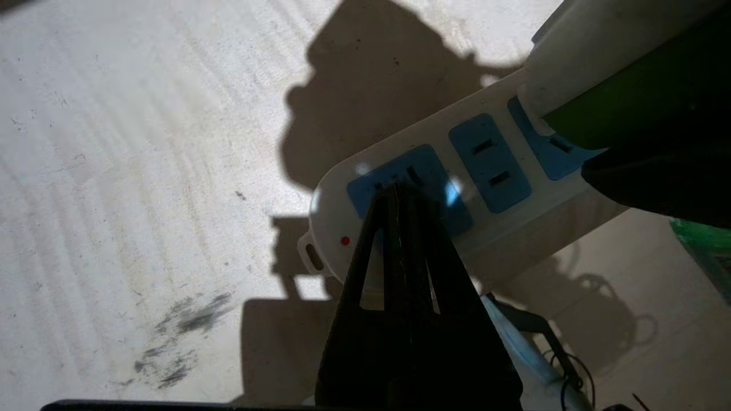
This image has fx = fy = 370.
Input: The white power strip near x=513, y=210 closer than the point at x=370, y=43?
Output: Yes.
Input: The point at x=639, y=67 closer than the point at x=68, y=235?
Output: Yes.
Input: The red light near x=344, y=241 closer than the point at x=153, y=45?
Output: Yes.
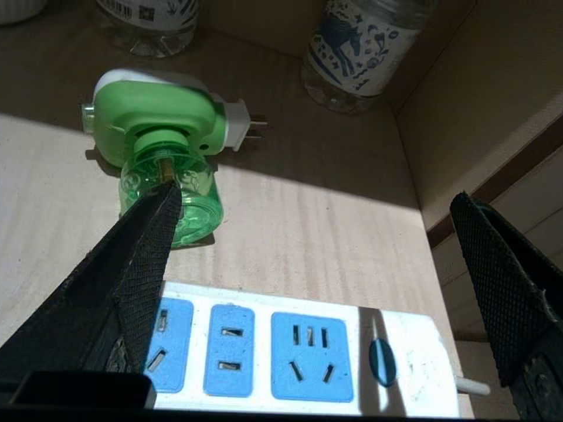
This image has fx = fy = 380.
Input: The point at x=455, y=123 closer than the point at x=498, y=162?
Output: No.
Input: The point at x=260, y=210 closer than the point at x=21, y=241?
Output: No.
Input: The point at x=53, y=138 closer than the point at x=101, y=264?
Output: No.
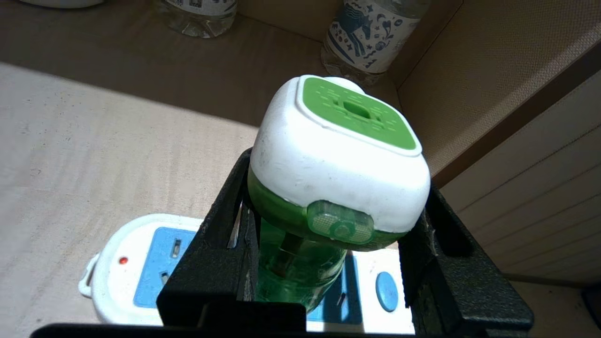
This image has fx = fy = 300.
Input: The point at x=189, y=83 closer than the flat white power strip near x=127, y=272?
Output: No.
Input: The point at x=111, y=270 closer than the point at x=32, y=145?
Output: Yes.
